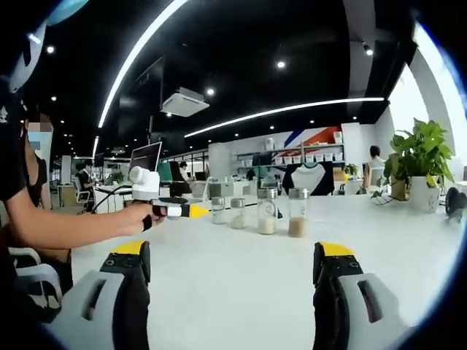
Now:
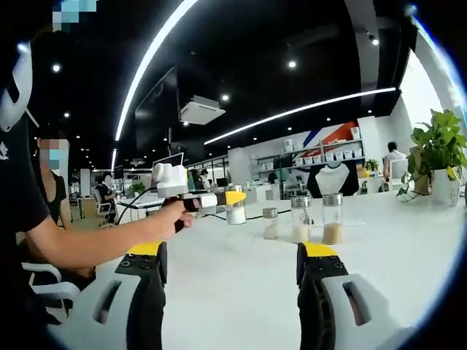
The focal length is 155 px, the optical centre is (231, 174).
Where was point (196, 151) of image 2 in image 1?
[176, 143]
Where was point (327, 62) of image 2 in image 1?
[317, 66]
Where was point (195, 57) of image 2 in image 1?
[185, 49]
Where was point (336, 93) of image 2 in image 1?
[322, 97]
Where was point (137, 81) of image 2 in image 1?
[126, 68]
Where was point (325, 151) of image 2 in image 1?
[306, 152]
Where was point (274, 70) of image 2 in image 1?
[263, 69]
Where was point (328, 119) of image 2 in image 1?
[312, 121]
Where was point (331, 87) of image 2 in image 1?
[318, 90]
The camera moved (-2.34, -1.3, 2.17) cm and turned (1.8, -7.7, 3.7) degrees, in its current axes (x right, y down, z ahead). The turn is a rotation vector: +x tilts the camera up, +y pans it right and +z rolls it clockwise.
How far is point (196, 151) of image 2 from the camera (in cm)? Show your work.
In image 1: (176, 143)
Lens distortion: small
With the camera's turn undone = (176, 143) rotated by (-1.8, 7.7, -3.7) degrees = (197, 152)
Shift in x = 197 - 196 = 1 px, too small to triangulate
Estimated depth ≈ 208.6 cm
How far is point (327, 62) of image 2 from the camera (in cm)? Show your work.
In image 1: (317, 66)
Lens distortion: too large to triangulate
Estimated depth ≈ 188.2 cm
